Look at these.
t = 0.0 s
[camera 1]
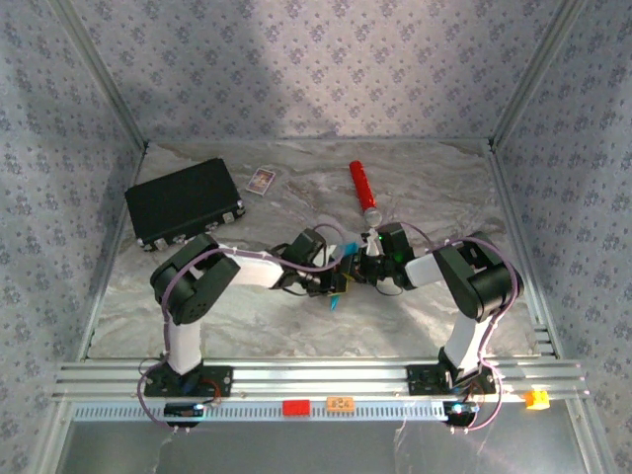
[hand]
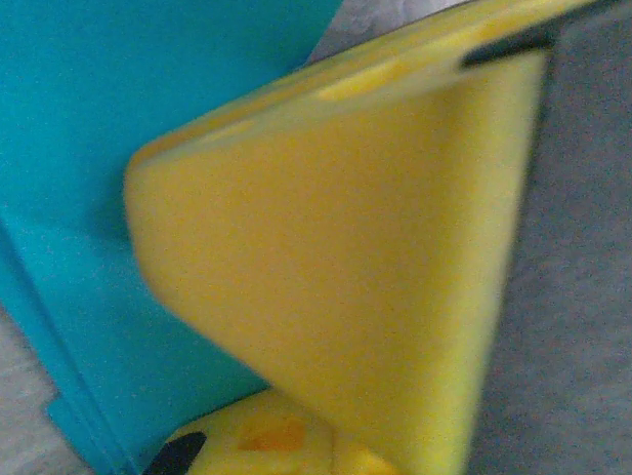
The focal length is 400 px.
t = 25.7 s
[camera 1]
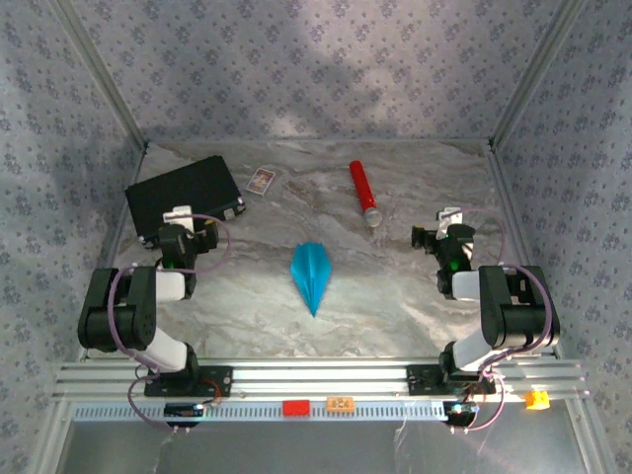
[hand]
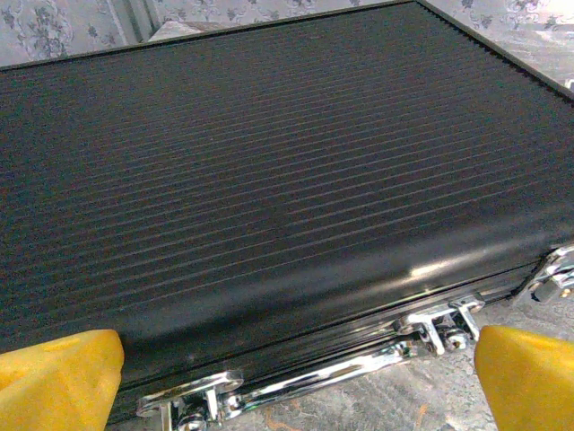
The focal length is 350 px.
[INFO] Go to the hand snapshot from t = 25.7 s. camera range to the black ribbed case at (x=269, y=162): 13.8 centimetres
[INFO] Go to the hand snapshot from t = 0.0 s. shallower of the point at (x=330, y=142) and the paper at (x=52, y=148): the point at (x=330, y=142)
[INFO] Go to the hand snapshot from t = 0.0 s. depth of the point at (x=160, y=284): 4.5 centimetres
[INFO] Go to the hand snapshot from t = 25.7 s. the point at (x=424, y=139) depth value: 14.1 centimetres
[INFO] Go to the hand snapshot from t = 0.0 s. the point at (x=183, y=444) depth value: 6.1 centimetres
